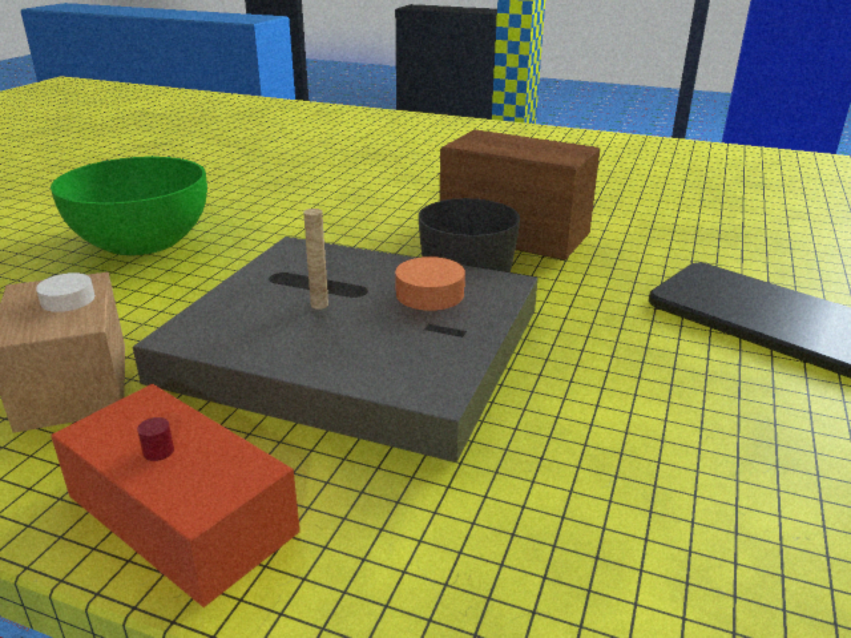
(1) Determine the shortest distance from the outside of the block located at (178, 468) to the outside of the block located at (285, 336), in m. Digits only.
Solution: 0.04
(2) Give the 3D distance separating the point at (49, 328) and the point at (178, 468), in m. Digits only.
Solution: 0.12
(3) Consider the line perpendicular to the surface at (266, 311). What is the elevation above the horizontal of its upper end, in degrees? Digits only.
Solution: 90
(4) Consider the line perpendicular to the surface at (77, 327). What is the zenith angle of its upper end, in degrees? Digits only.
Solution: 0
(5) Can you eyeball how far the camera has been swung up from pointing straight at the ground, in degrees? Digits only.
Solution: 61
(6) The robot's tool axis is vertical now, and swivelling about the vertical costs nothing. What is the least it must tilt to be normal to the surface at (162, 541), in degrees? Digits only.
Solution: 90
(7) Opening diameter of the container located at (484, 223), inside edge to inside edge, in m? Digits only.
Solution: 0.07
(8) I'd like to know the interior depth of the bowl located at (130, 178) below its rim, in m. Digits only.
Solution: 0.05
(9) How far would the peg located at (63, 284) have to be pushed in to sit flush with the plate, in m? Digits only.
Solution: 0.01
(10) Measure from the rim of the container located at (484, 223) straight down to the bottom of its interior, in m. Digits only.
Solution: 0.04
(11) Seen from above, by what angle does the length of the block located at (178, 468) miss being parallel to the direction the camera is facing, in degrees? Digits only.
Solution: 52
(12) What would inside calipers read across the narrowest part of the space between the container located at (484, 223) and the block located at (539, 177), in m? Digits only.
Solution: 0.01
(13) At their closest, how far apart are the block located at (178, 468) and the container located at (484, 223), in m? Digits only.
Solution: 0.21
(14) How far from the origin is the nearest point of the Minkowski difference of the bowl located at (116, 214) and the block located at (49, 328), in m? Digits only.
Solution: 0.11
